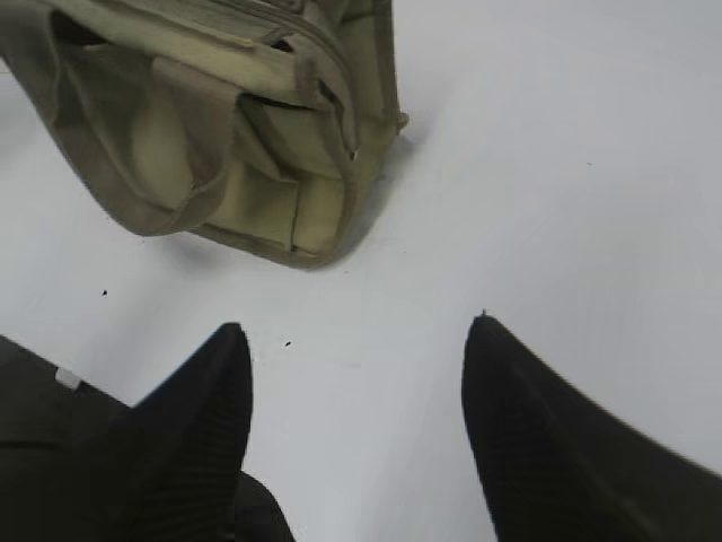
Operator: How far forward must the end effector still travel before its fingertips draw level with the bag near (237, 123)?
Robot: Roughly 21.4 centimeters.
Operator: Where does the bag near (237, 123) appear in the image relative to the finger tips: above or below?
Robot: Above.
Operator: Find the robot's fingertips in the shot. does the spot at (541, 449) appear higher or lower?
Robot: Lower.
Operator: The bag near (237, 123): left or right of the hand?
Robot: Left.
